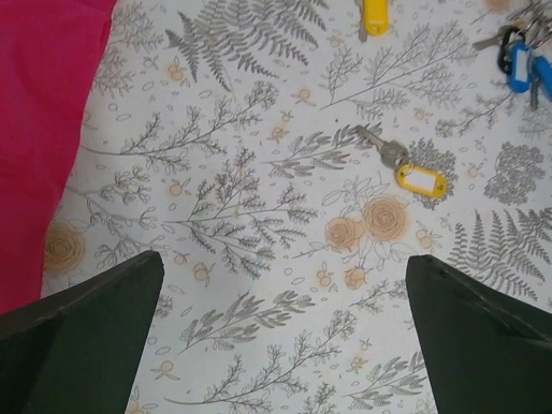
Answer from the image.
camera-to-surface at [22, 363] distance:
7.4cm
camera-to-surface at [414, 163] distance:
36.6cm
camera-to-surface at [448, 387] distance:
11.2cm
camera-to-surface at [1, 132] distance:
29.1cm
